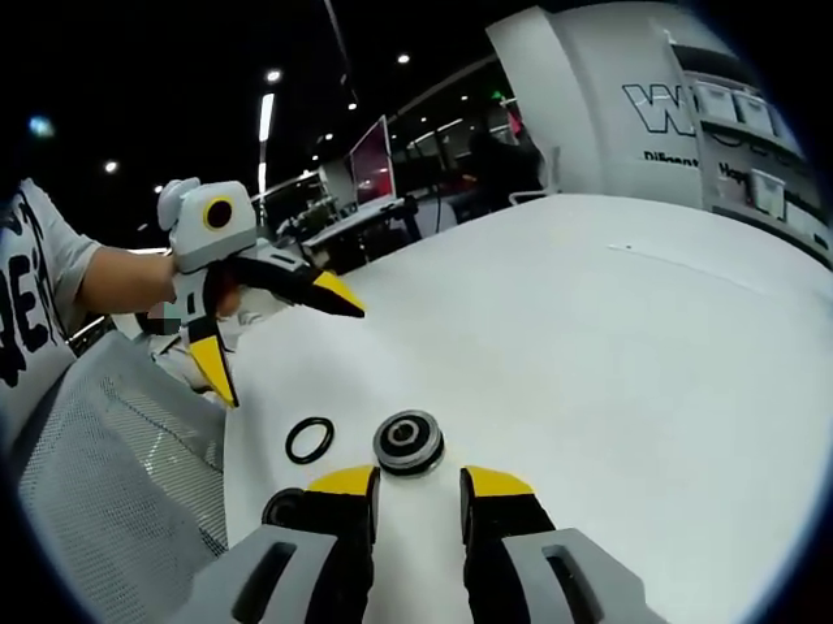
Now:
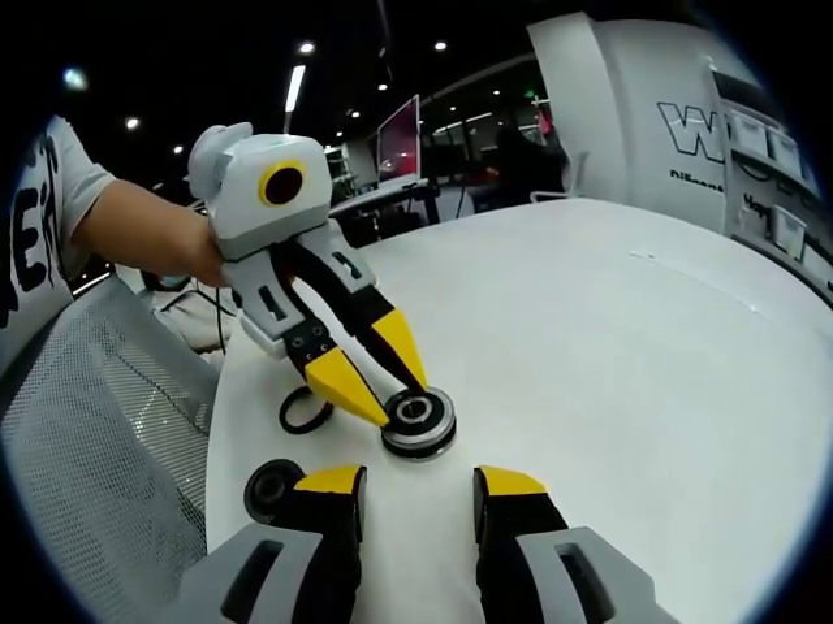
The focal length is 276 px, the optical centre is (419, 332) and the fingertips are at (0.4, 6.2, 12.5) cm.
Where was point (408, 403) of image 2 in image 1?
[397, 427]
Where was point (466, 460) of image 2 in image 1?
[455, 473]
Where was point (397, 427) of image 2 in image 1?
[389, 449]
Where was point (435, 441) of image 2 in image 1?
[424, 459]
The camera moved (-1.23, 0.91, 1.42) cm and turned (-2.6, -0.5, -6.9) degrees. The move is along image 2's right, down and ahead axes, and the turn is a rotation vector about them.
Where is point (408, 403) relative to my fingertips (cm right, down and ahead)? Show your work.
Match in image 1: (397, 427)
Lens distortion: small
Without the rotation = (397, 427) rotated by (2.6, 0.5, 6.9) degrees = (389, 410)
Shift in x = 389 - 408 = -19 px
Pixels from centre = 389 - 419 = -30 px
Depth = (focal length * move right - pixels from centre * move ahead) / shift = (276 * (-1.23) - (-30) * 1.42) / (-19) = (-339.48 - (-42.6)) / (-19) = -296.88 / (-19) = 15.6 cm
Right of the camera = (x - centre x) * depth / focal length = (408 - 419) * 15.6 / 276 = -0.6 cm
Down from the camera = (y - centre y) * depth / focal length = (403 - 332) * 15.6 / 276 = 4.0 cm
From the fingertips = (right, down, depth) - fingertips = (-0.6, 4.0, 15.6) - (0.4, 6.2, 12.5) = (-1.0, -2.2, 3.1) cm
Would the fingertips close on that exact spot? no
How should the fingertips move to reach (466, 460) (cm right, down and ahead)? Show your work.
Match in image 1: (455, 473)
Lens distortion: too large to triangulate
Estimated depth ~ 13.2 cm
Right of the camera ~ 2.5 cm
Down from the camera ~ 6.7 cm
From the fingertips = (right, down, depth) - fingertips = (2.5, 6.7, 13.2) - (0.4, 6.2, 12.5) = (2.1, 0.5, 0.7) cm
Would the fingertips close on that exact spot? maybe
